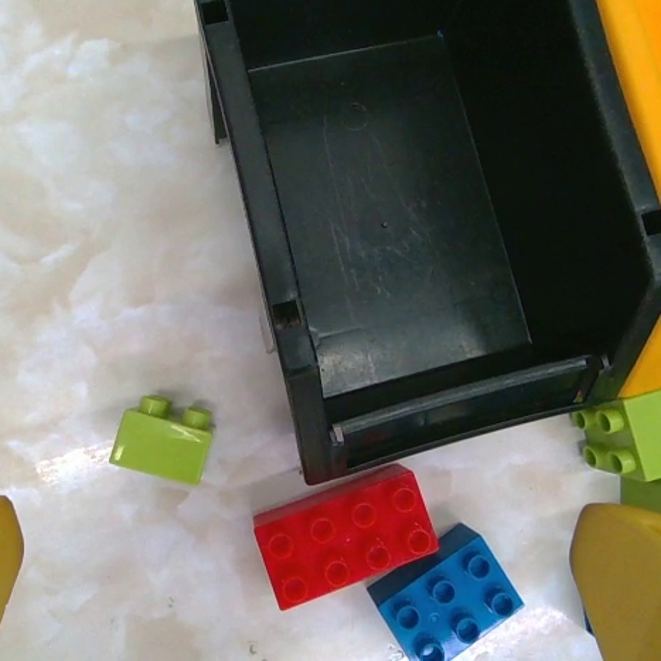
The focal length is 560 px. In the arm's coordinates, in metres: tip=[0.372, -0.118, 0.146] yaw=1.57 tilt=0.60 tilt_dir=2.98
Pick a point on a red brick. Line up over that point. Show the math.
Red brick: at (344, 535)
Going straight down, the gripper lands at: (259, 456)
Gap right in the image ≈ 0.031 m
Gap up in the image ≈ -0.026 m
Image right, in the arm's axes = (cos(yaw), sin(yaw)) = (cos(1.57), sin(1.57)) = (0.001, 1.000)
Image up, in the arm's axes = (-sin(yaw), cos(yaw)) = (-1.000, 0.001)
Move = gap right * image right + gap up * image up = 0.031 * (0.001, 1.000) + (-0.026) * (-1.000, 0.001) = (0.026, 0.031) m
New position = tip + move = (0.372, -0.118) + (0.026, 0.031) = (0.398, -0.087) m
Distance to move = sqrt(0.026^2 + 0.031^2) = 0.040 m
Lined up to begin with (within 0.02 m)? 0.040 >= 0.02, so no
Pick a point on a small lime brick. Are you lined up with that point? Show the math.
Small lime brick: at (163, 440)
Going straight down, the gripper lands at: (259, 456)
Gap right in the image ≈ -0.035 m
Gap up in the image ≈ 0.008 m
Image right, in the arm's axes = (cos(yaw), sin(yaw)) = (cos(1.57), sin(1.57)) = (0.001, 1.000)
Image up, in the arm's axes = (-sin(yaw), cos(yaw)) = (-1.000, 0.001)
Move = gap right * image right + gap up * image up = -0.035 * (0.001, 1.000) + 0.008 * (-1.000, 0.001) = (-0.008, -0.035) m
New position = tip + move = (0.372, -0.118) + (-0.008, -0.035) = (0.364, -0.153) m
Distance to move = sqrt((-0.008)^2 + (-0.035)^2) = 0.036 m
Lined up (within 0.02 m)? 0.036 >= 0.02, so no
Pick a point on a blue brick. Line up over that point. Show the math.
Blue brick: at (446, 595)
Going straight down, the gripper lands at: (259, 456)
Gap right in the image ≈ 0.069 m
Gap up in the image ≈ -0.048 m
Image right, in the arm's axes = (cos(yaw), sin(yaw)) = (cos(1.57), sin(1.57)) = (0.001, 1.000)
Image up, in the arm's axes = (-sin(yaw), cos(yaw)) = (-1.000, 0.001)
Move = gap right * image right + gap up * image up = 0.069 * (0.001, 1.000) + (-0.048) * (-1.000, 0.001) = (0.048, 0.069) m
New position = tip + move = (0.372, -0.118) + (0.048, 0.069) = (0.420, -0.049) m
Distance to move = sqrt(0.048^2 + 0.069^2) = 0.084 m
Lined up to begin with (within 0.02 m)? 0.084 >= 0.02, so no
